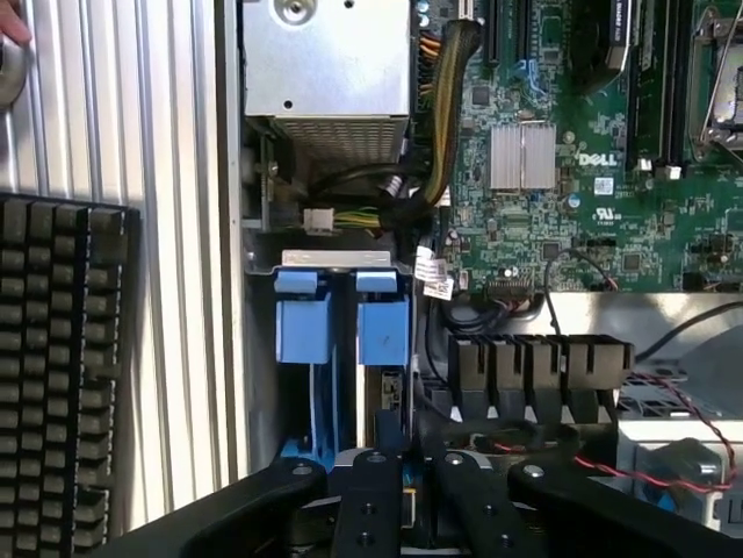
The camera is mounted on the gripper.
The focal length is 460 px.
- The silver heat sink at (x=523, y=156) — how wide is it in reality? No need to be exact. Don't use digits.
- Four centimetres.
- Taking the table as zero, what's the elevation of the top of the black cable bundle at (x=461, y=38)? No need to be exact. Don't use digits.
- Ten centimetres.
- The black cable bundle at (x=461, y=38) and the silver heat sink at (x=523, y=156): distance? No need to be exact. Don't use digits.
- Ten centimetres.
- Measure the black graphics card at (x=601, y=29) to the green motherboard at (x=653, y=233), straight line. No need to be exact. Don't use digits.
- Fifteen centimetres.
